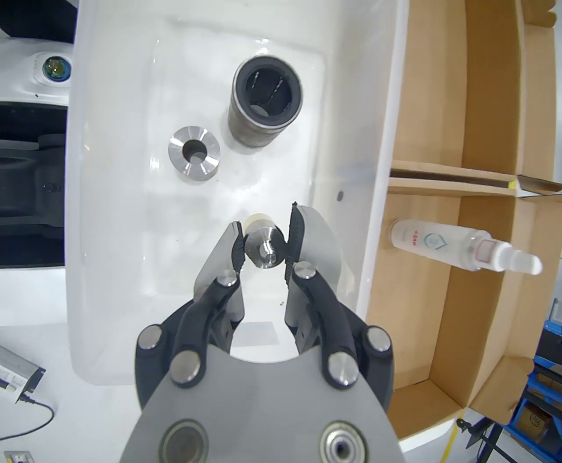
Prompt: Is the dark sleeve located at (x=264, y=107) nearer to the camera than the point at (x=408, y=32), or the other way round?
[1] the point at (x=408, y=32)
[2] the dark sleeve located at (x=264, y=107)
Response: 2

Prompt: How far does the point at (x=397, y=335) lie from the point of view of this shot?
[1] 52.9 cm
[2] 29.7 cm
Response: 2

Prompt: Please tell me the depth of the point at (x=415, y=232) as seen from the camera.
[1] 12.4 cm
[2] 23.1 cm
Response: 2

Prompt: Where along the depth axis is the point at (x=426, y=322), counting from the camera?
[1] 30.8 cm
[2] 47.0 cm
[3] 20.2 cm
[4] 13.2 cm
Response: 1

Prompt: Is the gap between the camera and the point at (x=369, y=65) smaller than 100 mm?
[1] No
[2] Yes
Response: 1

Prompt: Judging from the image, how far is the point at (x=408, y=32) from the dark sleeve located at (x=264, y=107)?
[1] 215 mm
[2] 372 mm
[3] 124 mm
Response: 1

